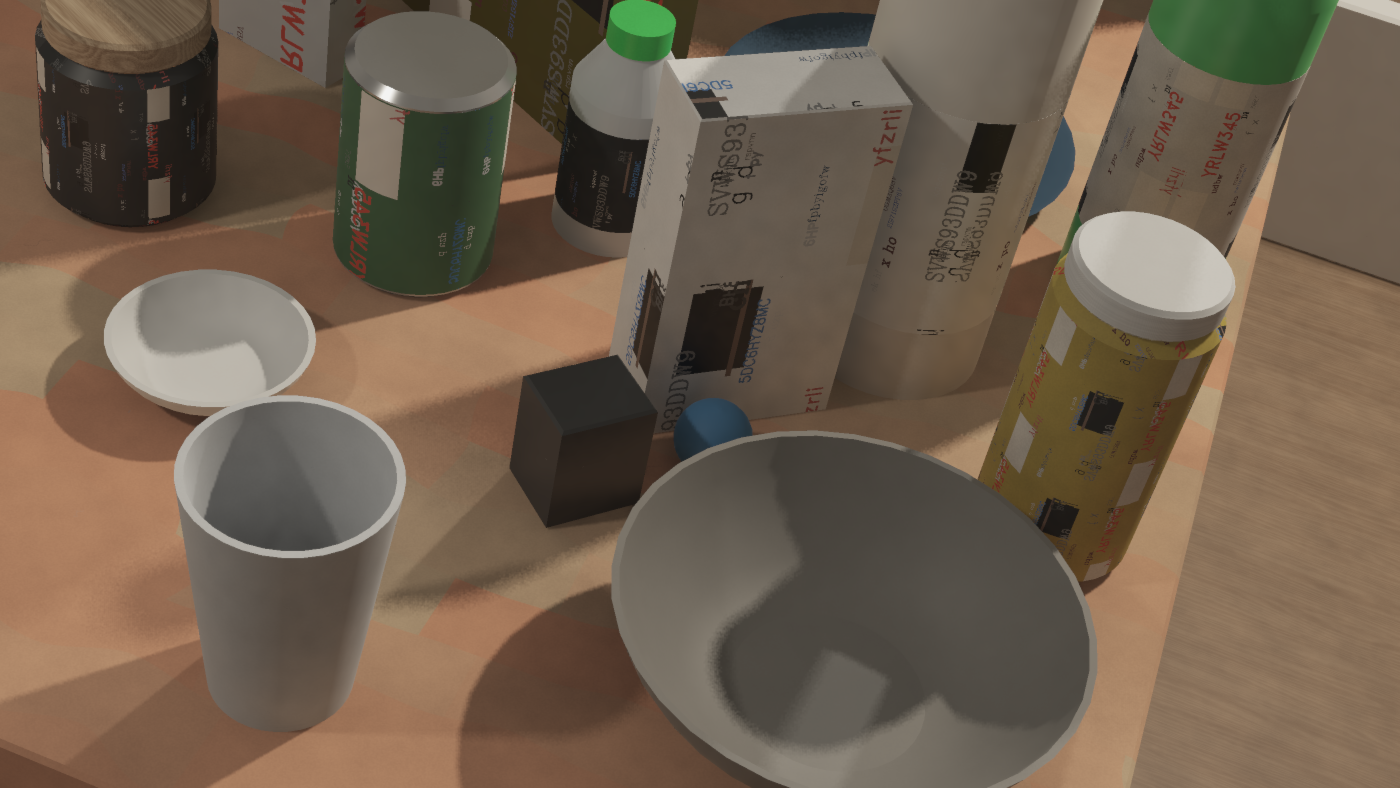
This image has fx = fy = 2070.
- camera depth of the bowl near 209,340: 891mm.
- the jar near 1108,382 camera depth: 796mm.
- the box near 756,227 observed depth: 836mm.
- the bowl near 209,340 ↔ the jar near 1108,382 distance: 381mm.
- depth to the spot at 1010,261: 920mm.
- direct distance the box near 756,227–the spot at 955,617: 176mm.
- the spot at 955,617 z distance from camera: 830mm.
